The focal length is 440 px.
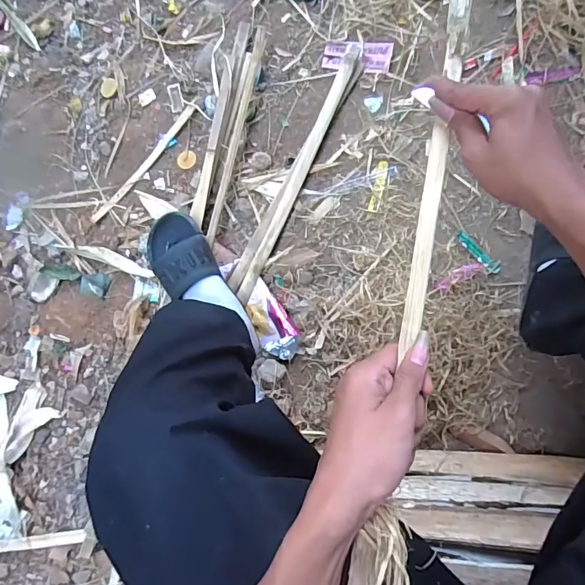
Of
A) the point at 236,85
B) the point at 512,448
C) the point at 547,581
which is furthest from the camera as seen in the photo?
the point at 236,85

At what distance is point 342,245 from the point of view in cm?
79.5

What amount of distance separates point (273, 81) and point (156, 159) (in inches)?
10.57

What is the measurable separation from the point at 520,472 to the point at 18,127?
3.563ft

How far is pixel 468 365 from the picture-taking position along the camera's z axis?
2.421 ft

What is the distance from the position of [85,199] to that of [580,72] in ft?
3.023

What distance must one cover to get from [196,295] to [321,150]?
0.349 metres

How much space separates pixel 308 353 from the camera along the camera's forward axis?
2.622 ft

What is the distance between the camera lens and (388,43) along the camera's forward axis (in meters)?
0.787

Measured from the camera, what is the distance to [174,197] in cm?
84.0

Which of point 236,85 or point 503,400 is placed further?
point 236,85

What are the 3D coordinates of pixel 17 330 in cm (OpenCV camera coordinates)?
(-55.3, 7.6, 88.2)

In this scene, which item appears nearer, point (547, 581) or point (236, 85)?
point (547, 581)

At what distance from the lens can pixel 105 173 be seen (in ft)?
2.873

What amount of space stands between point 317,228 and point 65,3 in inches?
27.59

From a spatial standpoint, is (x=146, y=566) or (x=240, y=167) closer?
(x=146, y=566)

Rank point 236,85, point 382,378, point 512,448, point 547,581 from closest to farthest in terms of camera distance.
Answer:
point 382,378 → point 547,581 → point 512,448 → point 236,85

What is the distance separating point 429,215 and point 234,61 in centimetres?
61.8

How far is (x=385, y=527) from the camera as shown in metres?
0.298

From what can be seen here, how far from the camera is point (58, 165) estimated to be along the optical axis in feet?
2.880

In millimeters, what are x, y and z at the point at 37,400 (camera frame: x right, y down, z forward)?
(-509, 216, 877)

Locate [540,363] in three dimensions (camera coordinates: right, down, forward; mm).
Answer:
(411, 117, 727)

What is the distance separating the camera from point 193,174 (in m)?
0.841
